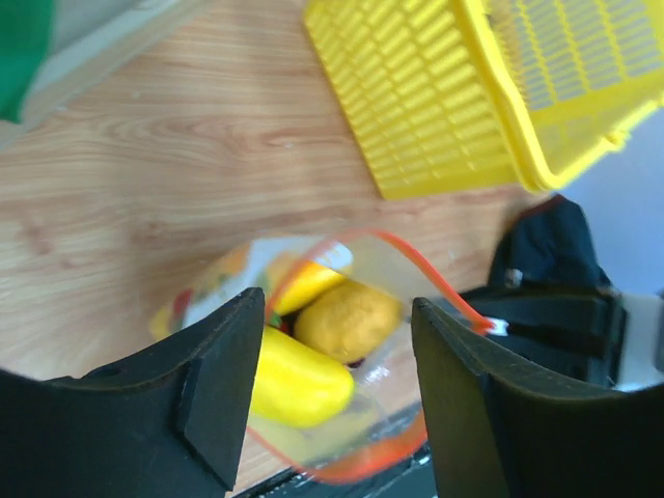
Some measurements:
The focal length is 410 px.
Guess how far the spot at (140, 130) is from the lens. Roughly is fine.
39 cm
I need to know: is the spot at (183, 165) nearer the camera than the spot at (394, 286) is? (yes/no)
no
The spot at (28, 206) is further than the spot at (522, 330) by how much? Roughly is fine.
7 cm
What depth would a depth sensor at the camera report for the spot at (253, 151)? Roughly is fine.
45 cm
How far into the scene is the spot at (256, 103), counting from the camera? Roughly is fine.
46 cm
